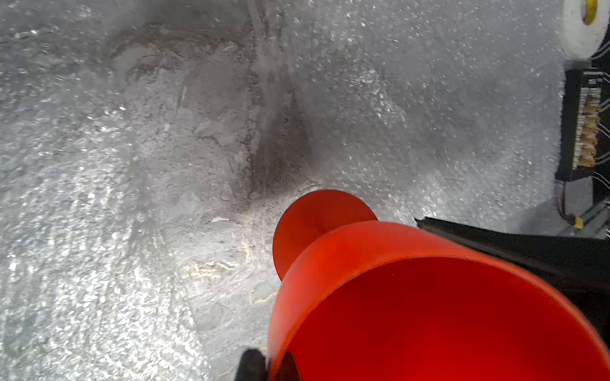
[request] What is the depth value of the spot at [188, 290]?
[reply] Approximately 27.8 centimetres.
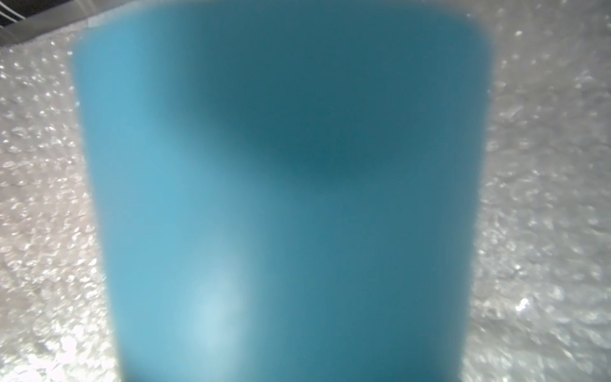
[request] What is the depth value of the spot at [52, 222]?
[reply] Approximately 12.4 centimetres.
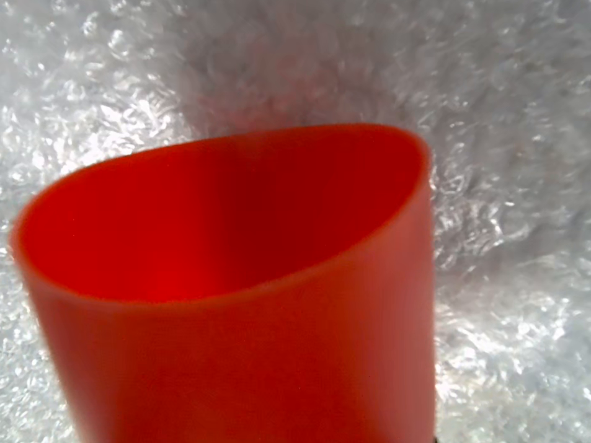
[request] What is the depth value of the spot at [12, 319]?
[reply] Approximately 15.4 centimetres.
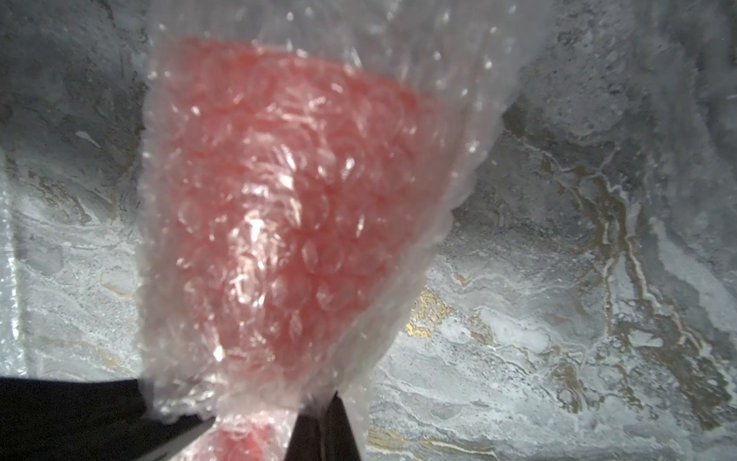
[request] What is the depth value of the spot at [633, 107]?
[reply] Approximately 15.4 centimetres.
